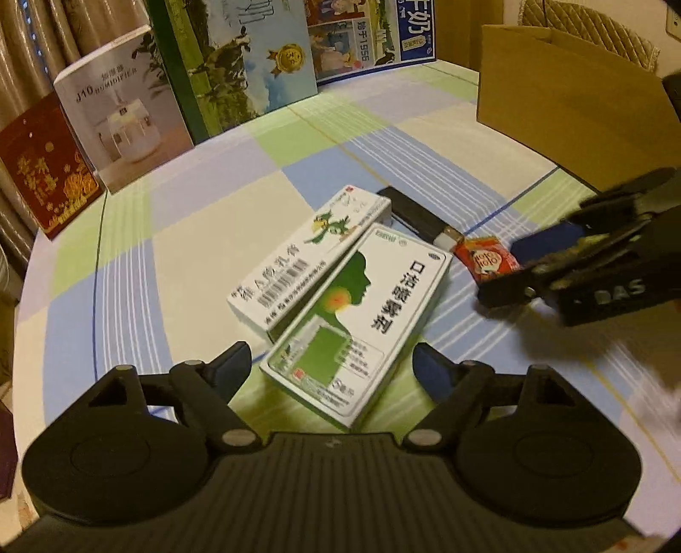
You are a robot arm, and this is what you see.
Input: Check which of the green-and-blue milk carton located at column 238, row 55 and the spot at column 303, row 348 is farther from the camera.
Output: The green-and-blue milk carton located at column 238, row 55.
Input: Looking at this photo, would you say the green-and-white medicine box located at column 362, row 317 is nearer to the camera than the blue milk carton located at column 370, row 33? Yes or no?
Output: Yes.
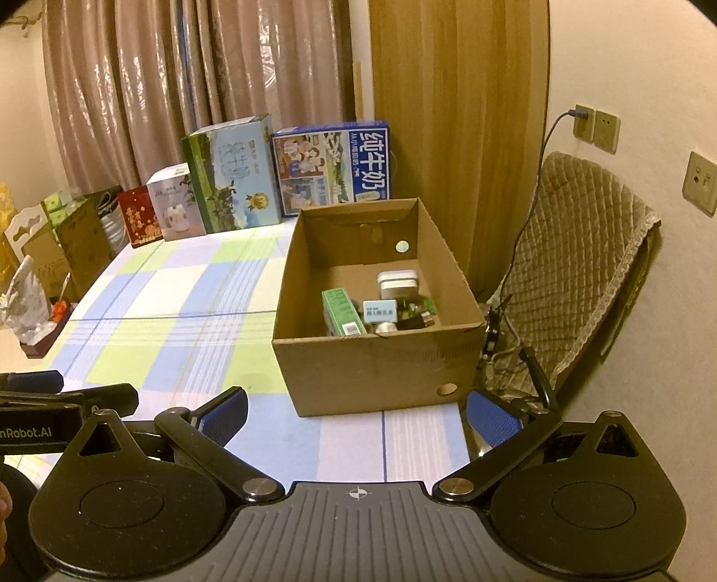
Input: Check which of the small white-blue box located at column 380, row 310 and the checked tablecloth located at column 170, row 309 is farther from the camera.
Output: The checked tablecloth.
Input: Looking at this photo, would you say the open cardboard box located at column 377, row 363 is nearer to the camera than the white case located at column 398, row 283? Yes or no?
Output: Yes.
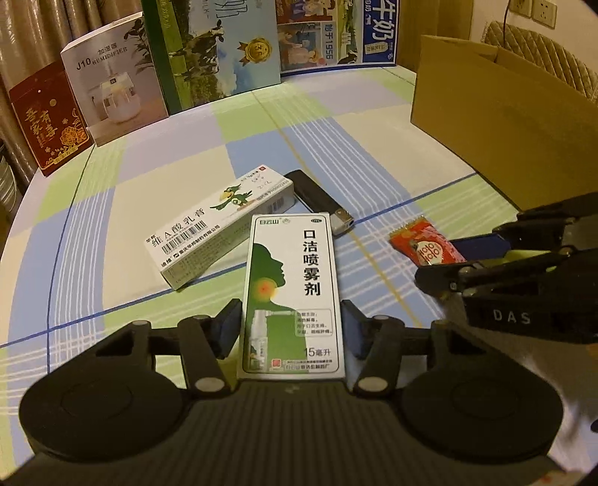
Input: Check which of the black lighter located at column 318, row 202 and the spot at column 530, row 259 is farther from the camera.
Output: The black lighter located at column 318, row 202.
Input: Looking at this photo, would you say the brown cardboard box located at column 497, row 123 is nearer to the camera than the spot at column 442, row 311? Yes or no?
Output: No.
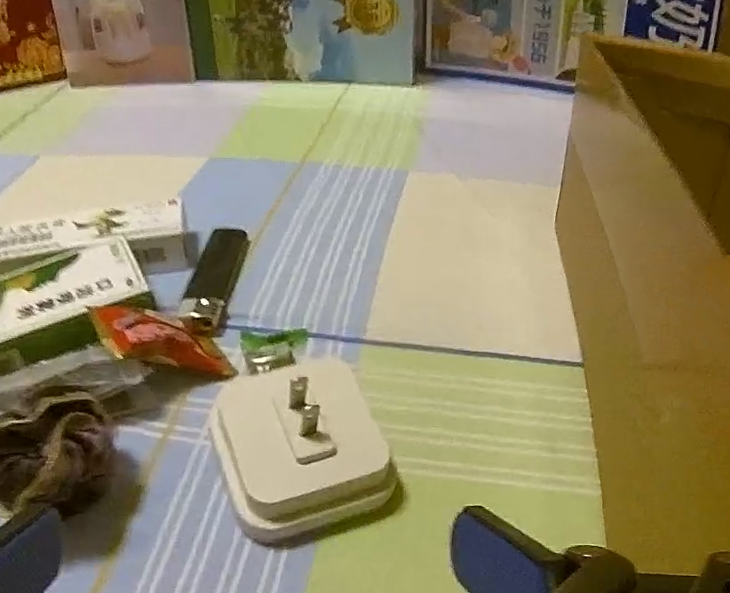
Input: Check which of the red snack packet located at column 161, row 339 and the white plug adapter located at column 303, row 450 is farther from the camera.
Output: The red snack packet.
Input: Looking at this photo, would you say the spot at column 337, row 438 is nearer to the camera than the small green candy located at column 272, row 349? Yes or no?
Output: Yes.
